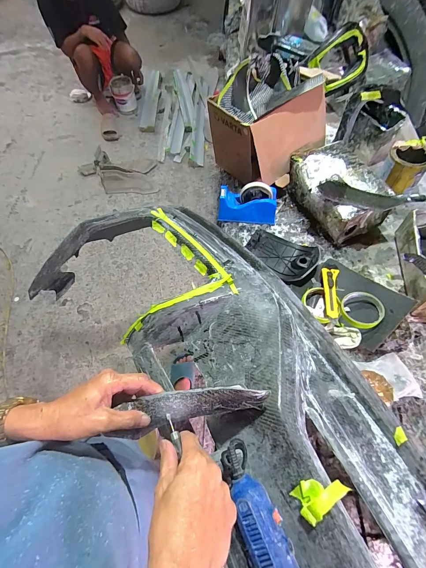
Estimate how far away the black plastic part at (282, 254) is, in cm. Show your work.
Opposite edges: (245, 247), (316, 270)
True span ≈ 18.9 cm
Span in the image = sqrt((316 - 245)^2 + (270 - 247)^2) = 75 px
Focal length ≈ 280 px
Depth = focal length * true span / span in the image = 280 * 18.9 / 75 = 70.6 cm
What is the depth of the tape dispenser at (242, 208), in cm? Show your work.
Opposite edges: (218, 203), (276, 203)
True span ≈ 15.9 cm
Span in the image = 276 - 218 = 58 px
Depth = focal length * true span / span in the image = 280 * 15.9 / 58 = 76.8 cm
